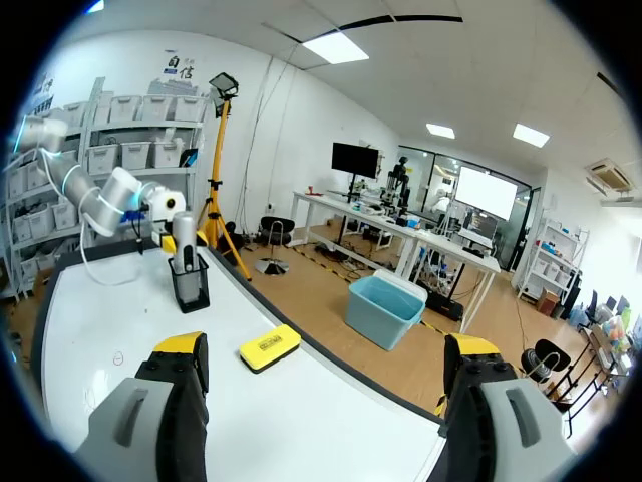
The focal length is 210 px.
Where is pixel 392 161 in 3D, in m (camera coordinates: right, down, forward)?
(1.837, -2.338, 5.326)

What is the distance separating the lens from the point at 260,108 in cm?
223.8

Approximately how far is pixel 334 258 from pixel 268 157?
1.649 m

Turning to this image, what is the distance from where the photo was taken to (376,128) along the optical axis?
4.290 metres

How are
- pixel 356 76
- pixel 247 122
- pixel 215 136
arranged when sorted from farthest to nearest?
pixel 356 76, pixel 247 122, pixel 215 136

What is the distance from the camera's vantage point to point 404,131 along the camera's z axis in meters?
4.590

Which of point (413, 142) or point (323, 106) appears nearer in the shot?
point (323, 106)

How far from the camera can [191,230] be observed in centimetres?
32.8

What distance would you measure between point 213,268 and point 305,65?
3.177 metres

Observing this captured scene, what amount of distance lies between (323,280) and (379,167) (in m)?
1.569

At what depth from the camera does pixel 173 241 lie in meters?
0.308

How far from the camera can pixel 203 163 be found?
2.005 m

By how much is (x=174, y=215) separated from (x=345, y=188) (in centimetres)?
408.5

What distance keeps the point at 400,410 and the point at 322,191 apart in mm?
3694

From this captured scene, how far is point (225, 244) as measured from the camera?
2.082 m

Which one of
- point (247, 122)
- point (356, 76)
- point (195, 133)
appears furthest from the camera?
point (356, 76)

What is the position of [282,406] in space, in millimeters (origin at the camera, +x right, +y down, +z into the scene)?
(-64, 235, 240)

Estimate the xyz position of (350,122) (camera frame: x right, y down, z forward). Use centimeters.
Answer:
(47.0, -239.5, 358.5)

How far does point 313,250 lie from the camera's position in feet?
9.372

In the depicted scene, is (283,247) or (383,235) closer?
(283,247)

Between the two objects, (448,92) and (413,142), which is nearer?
(448,92)

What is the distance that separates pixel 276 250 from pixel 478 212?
7.738 feet

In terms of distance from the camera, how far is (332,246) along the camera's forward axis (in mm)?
2796
